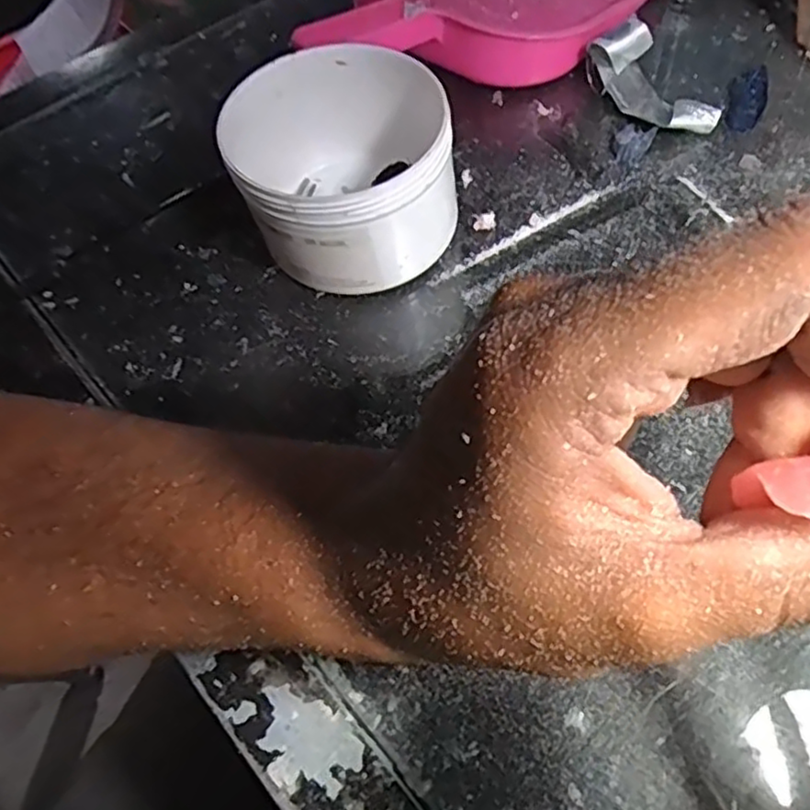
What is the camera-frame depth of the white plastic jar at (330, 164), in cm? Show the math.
Opposite edges: (336, 44), (336, 295)
Physical size across the view ≈ 10.8 cm
Apparent size = 295 − 44 = 251 px
Focal length ≈ 680 px
Depth = focal length × physical size ÷ apparent size = 680 × 10.8 ÷ 251 = 29.3 cm
